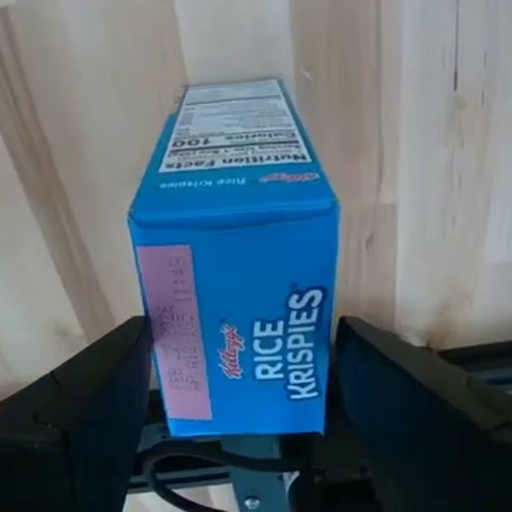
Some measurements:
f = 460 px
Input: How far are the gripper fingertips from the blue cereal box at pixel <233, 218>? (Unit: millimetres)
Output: ~36 mm
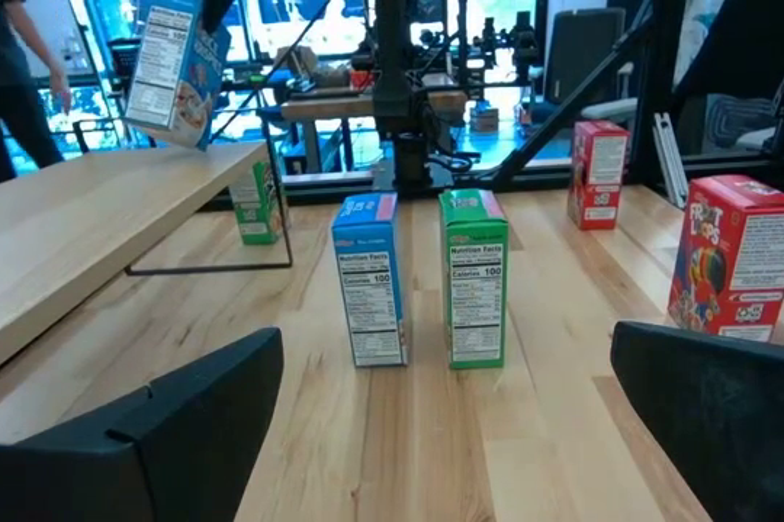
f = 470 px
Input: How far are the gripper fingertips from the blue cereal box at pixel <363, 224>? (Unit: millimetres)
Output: ~236 mm
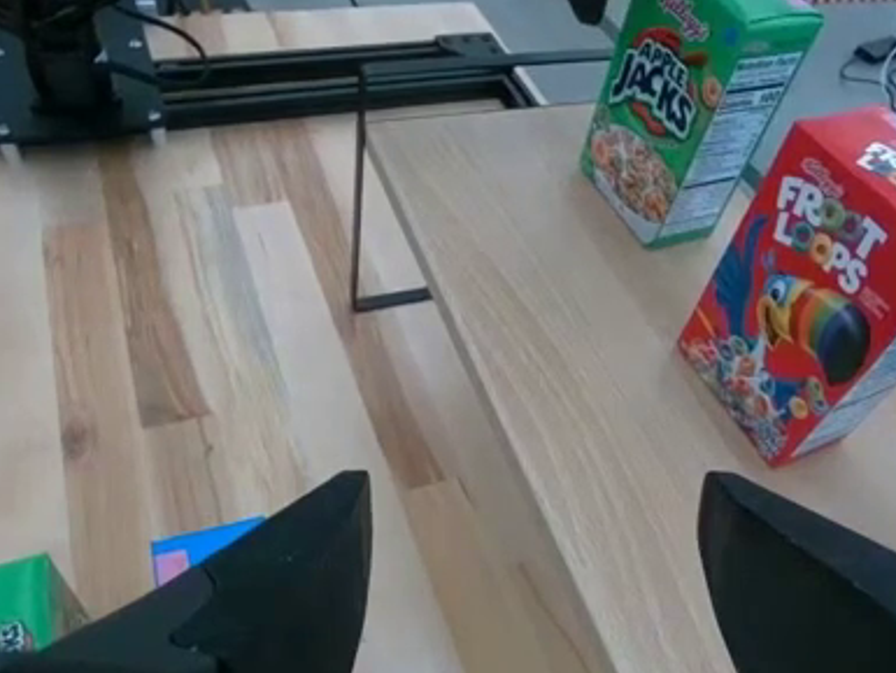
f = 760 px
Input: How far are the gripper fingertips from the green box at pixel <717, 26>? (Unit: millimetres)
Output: ~267 mm
